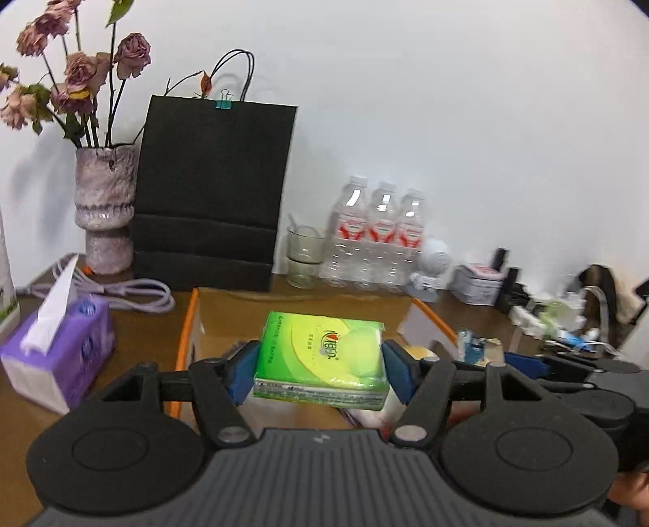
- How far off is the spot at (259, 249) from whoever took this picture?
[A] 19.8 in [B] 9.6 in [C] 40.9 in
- [A] 19.8 in
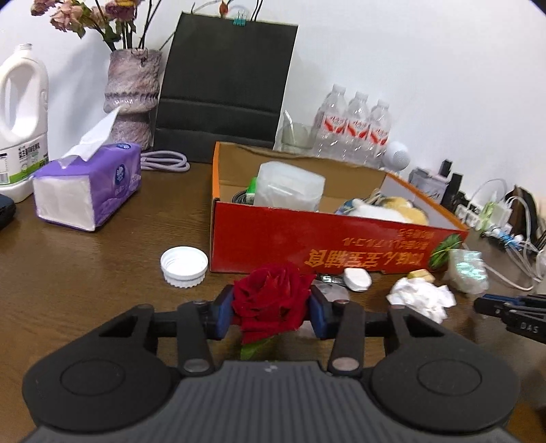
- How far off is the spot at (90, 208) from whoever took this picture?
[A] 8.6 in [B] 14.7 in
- [A] 8.6 in
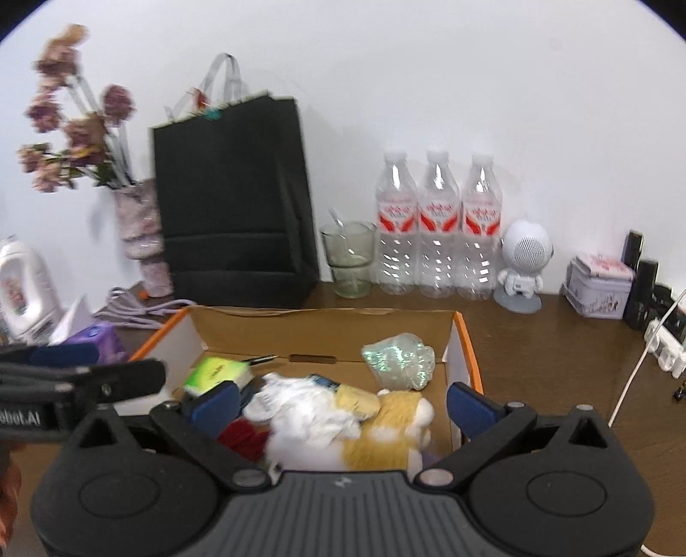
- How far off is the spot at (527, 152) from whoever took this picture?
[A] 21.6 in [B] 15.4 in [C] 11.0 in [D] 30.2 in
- [B] 15.4 in
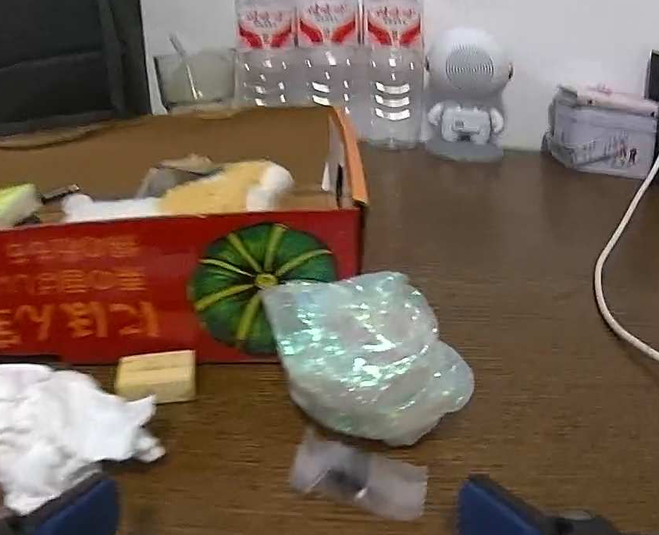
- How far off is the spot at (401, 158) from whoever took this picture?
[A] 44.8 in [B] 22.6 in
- [B] 22.6 in
